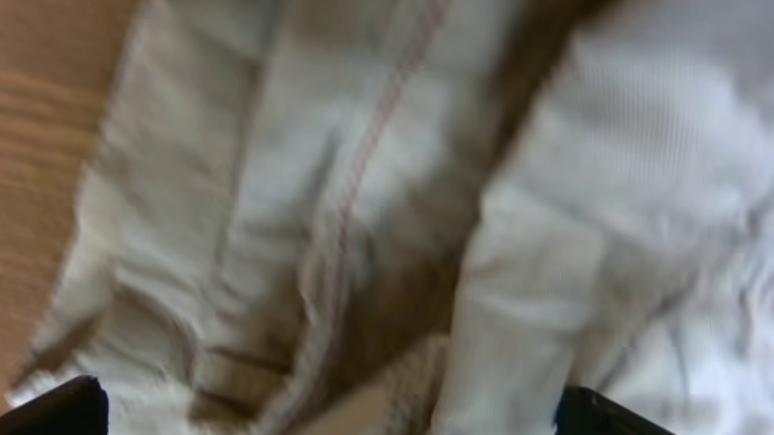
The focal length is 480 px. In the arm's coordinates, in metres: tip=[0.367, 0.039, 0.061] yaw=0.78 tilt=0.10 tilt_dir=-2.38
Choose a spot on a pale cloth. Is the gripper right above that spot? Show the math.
Pale cloth: pixel (252, 311)
Where the gripper would land: (351, 258)
Offset right in the image ≈ -0.033 m
Offset up in the image ≈ -0.022 m
Image right, in the arm's axes = (cos(yaw), sin(yaw)) = (cos(0.78), sin(0.78)) = (0.711, 0.703)
Image up, in the arm's axes = (-sin(yaw), cos(yaw)) = (-0.703, 0.711)
Move = offset right * image right + offset up * image up = -0.033 * (0.711, 0.703) + (-0.022) * (-0.703, 0.711) = (-0.008, -0.039) m
New position = tip + move = (0.367, 0.039) + (-0.008, -0.039) = (0.359, 0.000) m
Distance to move = sqrt((-0.008)^2 + (-0.039)^2) = 0.040 m
Lined up (within 0.02 m)? 0.040 >= 0.02, so no
